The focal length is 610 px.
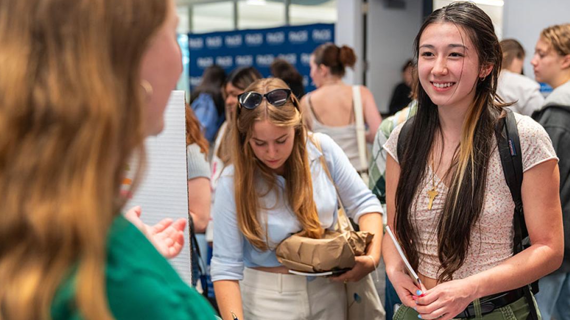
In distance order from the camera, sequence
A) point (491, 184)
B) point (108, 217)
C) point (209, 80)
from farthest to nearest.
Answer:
1. point (209, 80)
2. point (491, 184)
3. point (108, 217)

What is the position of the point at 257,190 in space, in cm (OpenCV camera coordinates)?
(-10, 11, 214)

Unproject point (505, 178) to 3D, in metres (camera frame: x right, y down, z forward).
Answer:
(0.58, 0.05, 1.62)

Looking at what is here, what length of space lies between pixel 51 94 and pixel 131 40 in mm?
112

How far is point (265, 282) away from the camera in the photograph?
2.13m

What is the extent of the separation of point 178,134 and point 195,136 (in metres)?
1.25

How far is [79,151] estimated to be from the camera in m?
0.64

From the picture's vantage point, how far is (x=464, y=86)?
1.68m

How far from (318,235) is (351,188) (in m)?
0.31

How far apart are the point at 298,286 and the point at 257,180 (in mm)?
394

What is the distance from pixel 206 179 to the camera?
2.89 metres

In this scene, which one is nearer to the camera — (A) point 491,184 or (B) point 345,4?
(A) point 491,184

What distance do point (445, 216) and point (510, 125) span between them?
11.7 inches

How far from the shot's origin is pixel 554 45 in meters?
3.35

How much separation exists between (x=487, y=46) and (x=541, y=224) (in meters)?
0.50

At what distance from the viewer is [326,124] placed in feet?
14.0

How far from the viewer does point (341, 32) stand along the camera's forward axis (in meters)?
8.31

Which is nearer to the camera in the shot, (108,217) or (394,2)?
(108,217)

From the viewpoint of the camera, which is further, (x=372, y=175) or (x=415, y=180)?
(x=372, y=175)

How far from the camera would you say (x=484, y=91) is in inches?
68.0

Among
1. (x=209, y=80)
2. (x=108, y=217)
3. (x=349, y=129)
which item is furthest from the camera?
(x=209, y=80)

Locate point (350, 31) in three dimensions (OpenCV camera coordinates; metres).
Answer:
(0.88, -1.73, 8.20)

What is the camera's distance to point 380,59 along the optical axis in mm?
8393
